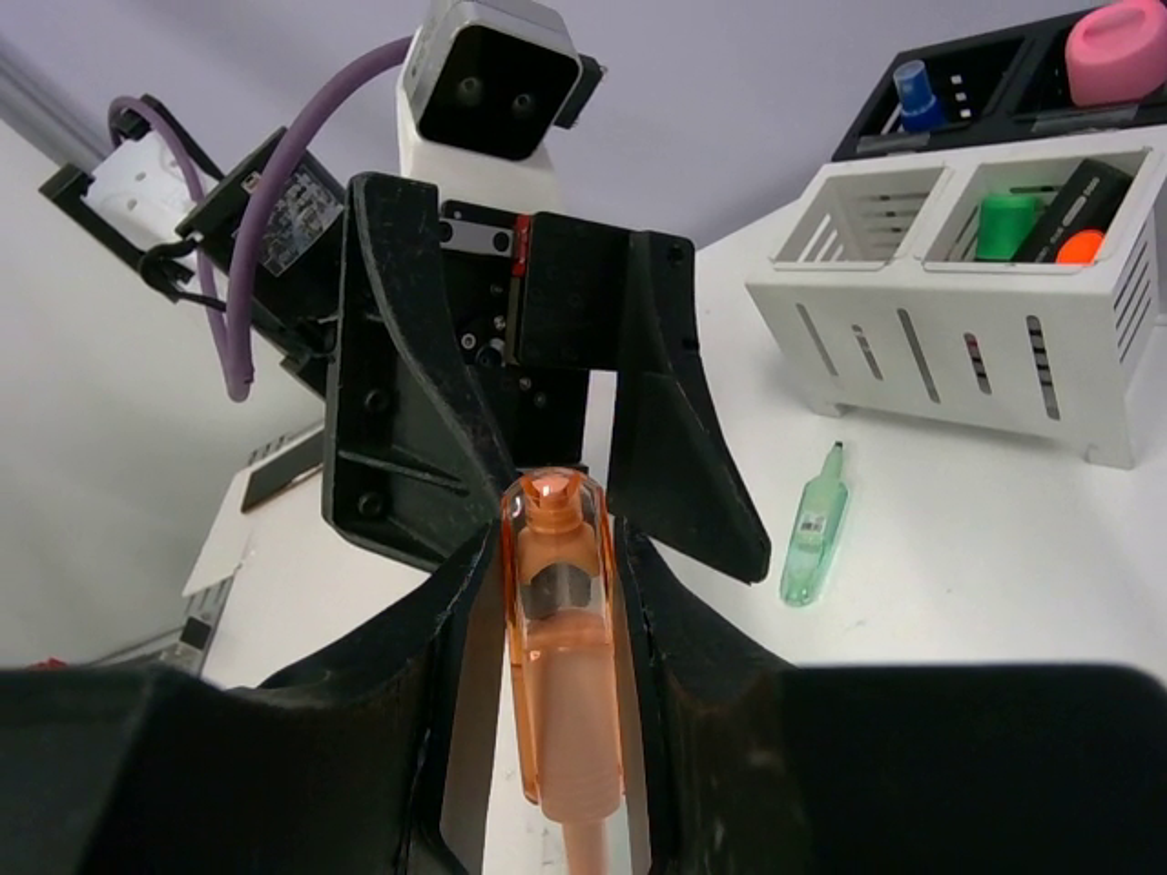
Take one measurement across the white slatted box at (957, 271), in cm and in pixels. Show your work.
Real size ≈ 14.8 cm
Edge pixels: (933, 418), (978, 149)
Apparent size = √((978 - 933)² + (418 - 149)²) = 273 px
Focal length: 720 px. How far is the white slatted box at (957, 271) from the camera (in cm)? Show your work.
Depth = focal length × real size / apparent size = 720 × 14.8 / 273 = 39.0 cm
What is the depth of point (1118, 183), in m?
0.324
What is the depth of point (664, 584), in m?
0.106
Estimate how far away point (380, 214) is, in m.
0.184
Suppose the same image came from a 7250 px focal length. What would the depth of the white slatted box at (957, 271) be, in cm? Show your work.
Depth = focal length × real size / apparent size = 7250 × 14.8 / 273 = 393.0 cm
